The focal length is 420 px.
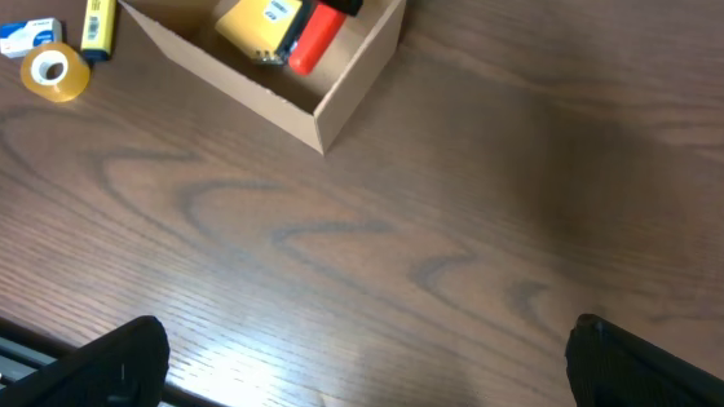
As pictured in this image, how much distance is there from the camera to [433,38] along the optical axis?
1.425 ft

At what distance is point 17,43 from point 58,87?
6.7cm

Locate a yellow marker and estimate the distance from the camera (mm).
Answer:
[100,22], 409 mm

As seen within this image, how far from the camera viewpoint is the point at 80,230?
15.43 inches

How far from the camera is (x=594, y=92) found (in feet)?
1.409

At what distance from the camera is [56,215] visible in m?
0.394

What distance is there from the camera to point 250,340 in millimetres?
381

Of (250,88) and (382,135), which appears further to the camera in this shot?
(382,135)

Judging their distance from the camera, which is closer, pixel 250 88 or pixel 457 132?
pixel 250 88

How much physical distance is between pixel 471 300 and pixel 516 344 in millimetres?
57

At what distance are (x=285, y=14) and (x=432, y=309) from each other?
320mm

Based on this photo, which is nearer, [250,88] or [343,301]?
[250,88]

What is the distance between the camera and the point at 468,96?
16.73 inches

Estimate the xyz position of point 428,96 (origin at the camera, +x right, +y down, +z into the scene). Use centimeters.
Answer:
(6.8, -10.9, 42.4)

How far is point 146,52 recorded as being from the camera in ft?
1.385

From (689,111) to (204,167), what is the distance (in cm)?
49.6

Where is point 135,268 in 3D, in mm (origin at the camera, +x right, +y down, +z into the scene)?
(-210, 60, 388)

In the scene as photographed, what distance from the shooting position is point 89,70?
415mm
